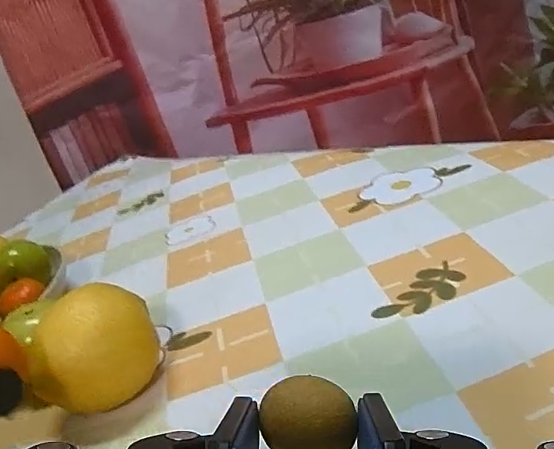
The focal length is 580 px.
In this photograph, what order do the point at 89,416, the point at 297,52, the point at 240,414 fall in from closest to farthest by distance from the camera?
the point at 240,414 → the point at 89,416 → the point at 297,52

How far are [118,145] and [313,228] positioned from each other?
0.645 metres

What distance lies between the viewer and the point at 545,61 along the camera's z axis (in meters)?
0.943

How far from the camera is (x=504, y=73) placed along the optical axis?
3.113 feet

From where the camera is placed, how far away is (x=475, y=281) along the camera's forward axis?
0.254 meters

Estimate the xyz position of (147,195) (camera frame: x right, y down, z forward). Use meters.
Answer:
(-0.124, -0.029, 0.552)

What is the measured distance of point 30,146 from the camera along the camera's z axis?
1.209 metres

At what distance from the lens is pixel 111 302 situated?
249mm

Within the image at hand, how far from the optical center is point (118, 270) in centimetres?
40.7

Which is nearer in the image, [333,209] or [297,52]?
[333,209]

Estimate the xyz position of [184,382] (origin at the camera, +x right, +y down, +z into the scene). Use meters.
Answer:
(-0.043, 0.072, 0.259)

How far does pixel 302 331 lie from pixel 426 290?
0.197ft

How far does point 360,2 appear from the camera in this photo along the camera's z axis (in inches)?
34.92

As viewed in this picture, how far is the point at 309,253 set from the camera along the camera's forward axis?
1.097ft

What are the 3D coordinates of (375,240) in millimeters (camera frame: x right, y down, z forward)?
(54, 9, 321)

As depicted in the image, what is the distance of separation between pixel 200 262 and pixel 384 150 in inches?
6.96

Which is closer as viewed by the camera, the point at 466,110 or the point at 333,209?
the point at 333,209

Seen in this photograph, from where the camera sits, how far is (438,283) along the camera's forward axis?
0.263 metres

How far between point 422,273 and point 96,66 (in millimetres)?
753

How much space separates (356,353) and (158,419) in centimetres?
9.0

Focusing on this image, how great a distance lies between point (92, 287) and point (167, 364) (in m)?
0.054

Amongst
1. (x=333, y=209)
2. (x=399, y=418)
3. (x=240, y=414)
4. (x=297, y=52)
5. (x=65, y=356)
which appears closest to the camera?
(x=240, y=414)
